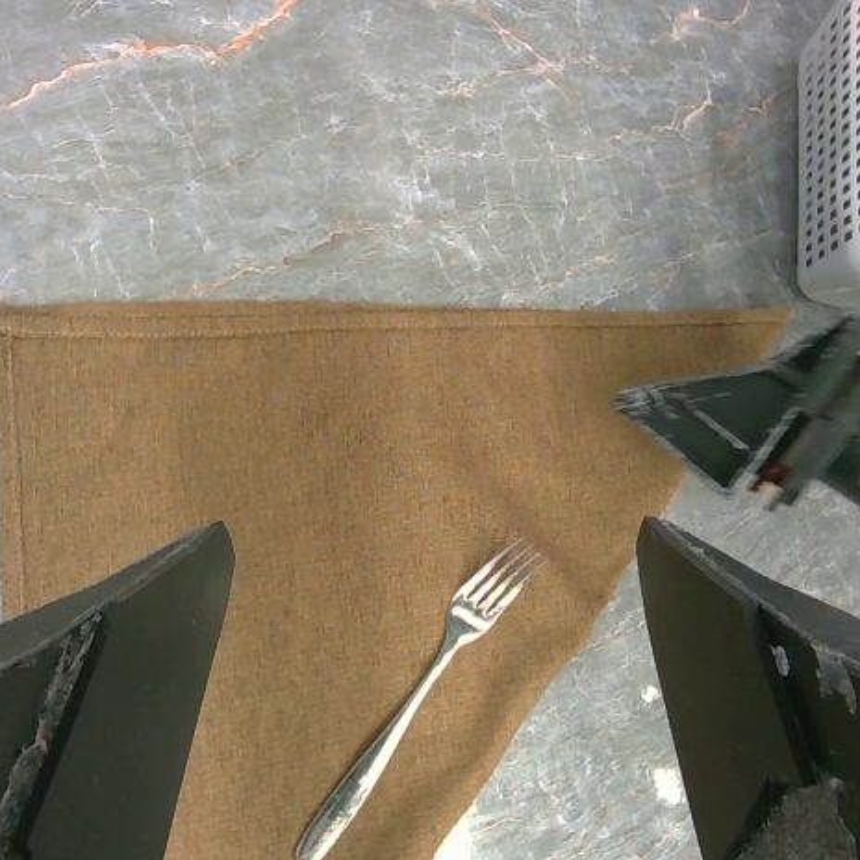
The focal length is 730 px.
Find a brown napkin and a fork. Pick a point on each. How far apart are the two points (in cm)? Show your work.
Brown napkin: at (375, 449), depth ~ 38.9 cm
Fork: at (490, 592), depth ~ 40.1 cm
Difference across the image ~ 10.0 cm
Depth difference = 40.1 - 38.9 = 1.2 cm
Straight-line distance = sqrt(difference across the image**2 + depth difference**2) = sqrt(10.0**2 + 1.2**2) = 10.1 cm
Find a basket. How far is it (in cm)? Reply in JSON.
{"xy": [857, 267], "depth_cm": 42.3}
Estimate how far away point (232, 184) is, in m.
0.381
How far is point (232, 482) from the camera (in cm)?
36.3
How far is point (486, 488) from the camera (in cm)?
40.7
